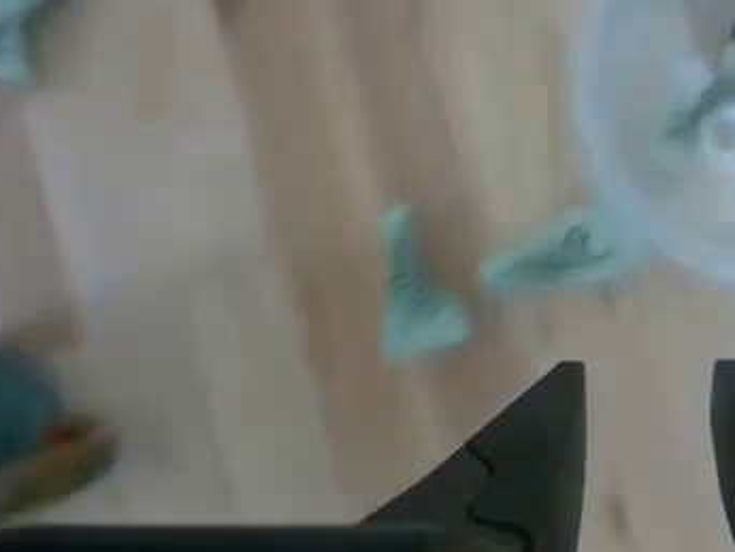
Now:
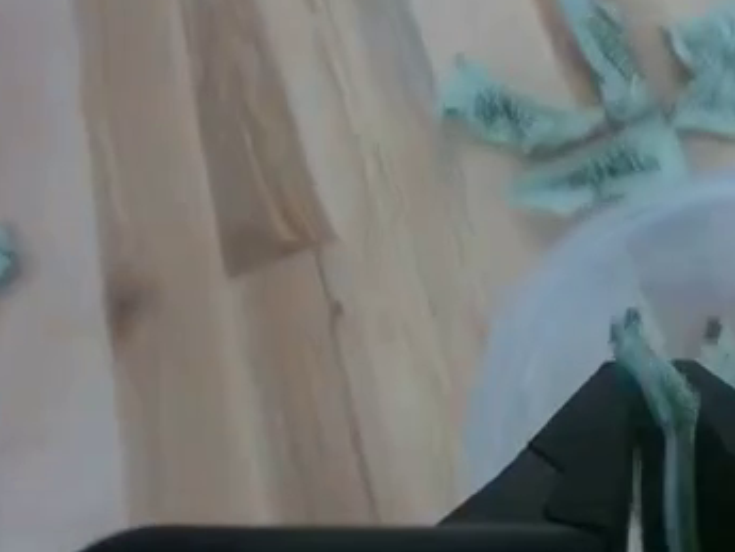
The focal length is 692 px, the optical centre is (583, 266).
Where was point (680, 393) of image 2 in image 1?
on the gripper
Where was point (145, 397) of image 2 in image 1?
[256, 69]
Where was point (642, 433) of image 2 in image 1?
on the gripper
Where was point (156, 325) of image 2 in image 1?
[257, 6]
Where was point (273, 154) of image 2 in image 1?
out of view
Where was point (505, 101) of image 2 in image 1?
out of view
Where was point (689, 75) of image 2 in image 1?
out of view
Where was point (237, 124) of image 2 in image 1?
out of view
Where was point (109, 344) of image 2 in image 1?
[218, 21]
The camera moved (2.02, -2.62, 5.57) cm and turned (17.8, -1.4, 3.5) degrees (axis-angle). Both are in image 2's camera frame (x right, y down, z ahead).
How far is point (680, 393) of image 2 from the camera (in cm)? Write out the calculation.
Same point in image 1: it moves with the camera, so can't triangulate
Estimated depth ≈ 9.3 cm
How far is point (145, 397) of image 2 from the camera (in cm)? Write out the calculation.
Same point in image 1: (256, 69)
Lens distortion: small
Corrected for the turn = (256, 69) rotated by (-17.8, 1.4, -3.5) degrees = (283, 309)
Shift in x = 283 - 145 = 138 px
Pixels from centre = 283 - 583 = -300 px
Depth = (focal length * move right - pixels from centre * move ahead) / shift = (692 * 2.02 - (-300) * 5.57) / 138 = (1397.84 - (-1671)) / 138 = 3068.84 / 138 = 22.2 cm
